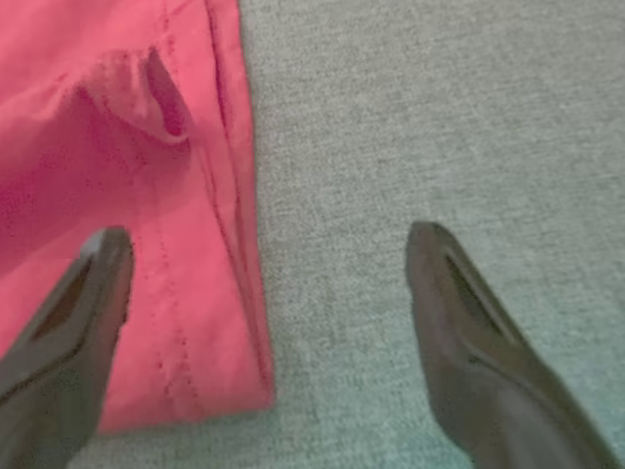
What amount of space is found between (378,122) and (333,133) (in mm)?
11

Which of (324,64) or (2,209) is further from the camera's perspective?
(324,64)

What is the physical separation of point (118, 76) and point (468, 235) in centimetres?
8.2

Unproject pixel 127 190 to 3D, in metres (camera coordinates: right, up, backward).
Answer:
(-0.042, 0.010, -0.151)

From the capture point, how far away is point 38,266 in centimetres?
14.7

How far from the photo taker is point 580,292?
0.139 m

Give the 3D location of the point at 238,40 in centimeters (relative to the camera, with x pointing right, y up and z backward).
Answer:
(-2.1, 5.5, -18.8)

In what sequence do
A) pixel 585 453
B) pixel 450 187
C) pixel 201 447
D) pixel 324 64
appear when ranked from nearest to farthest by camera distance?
pixel 585 453, pixel 201 447, pixel 450 187, pixel 324 64

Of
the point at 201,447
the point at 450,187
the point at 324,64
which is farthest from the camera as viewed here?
the point at 324,64

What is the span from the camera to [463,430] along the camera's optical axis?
0.281ft

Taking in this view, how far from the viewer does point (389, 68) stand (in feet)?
0.586

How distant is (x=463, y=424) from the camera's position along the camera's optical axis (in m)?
0.085

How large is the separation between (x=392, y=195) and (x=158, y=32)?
0.089 metres

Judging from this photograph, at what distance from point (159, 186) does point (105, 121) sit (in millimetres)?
19

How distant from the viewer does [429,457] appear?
12.6 centimetres

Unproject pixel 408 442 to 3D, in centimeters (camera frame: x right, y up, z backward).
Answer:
(1.7, -3.7, -12.8)

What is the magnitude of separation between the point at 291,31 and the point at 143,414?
115mm

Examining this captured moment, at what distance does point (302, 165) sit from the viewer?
0.538ft

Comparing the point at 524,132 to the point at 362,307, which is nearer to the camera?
the point at 362,307

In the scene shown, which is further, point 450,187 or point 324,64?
point 324,64

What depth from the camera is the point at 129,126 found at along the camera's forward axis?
0.148 m

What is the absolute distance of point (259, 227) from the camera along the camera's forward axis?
15.5cm

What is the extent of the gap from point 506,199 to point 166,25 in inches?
4.30
